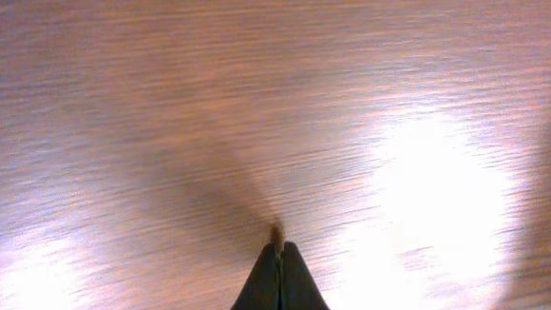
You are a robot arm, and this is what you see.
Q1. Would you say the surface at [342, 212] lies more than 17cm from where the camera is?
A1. Nope.

